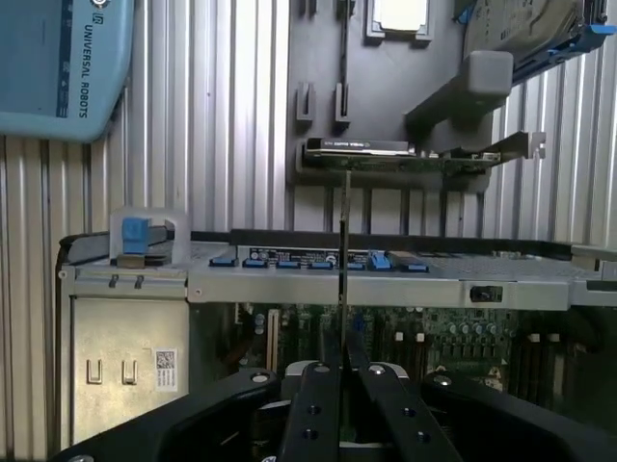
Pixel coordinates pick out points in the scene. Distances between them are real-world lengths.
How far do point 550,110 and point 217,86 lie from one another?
344 mm

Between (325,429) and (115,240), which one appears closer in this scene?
(325,429)

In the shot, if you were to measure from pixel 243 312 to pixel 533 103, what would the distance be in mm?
362

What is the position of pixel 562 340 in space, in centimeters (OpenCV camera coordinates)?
(25.5, 10.5, 37.6)

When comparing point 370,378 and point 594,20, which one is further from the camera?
point 594,20

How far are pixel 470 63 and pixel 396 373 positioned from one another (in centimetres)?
21.4

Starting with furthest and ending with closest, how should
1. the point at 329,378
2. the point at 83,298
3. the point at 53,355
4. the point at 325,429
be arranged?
the point at 53,355
the point at 83,298
the point at 329,378
the point at 325,429

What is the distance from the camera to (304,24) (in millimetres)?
368

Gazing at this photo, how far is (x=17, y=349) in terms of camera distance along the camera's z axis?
37.4 centimetres

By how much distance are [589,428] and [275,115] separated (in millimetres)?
349

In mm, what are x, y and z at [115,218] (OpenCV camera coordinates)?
(-121, -10, 238)

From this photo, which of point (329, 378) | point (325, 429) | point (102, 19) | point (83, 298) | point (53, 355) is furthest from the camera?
point (53, 355)

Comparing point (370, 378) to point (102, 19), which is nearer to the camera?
point (370, 378)

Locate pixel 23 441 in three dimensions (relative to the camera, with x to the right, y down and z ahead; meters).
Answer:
(-0.287, 0.208, 0.379)

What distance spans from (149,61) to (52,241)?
0.660 feet

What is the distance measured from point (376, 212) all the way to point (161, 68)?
0.255 m

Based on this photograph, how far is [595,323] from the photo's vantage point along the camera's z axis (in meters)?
0.338

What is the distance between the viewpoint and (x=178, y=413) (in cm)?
8.6

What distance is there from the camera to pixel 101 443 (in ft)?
0.244

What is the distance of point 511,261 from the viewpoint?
0.325 metres

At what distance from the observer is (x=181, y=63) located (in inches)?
14.52

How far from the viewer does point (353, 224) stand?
387 mm

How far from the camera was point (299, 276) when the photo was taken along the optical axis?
216 mm
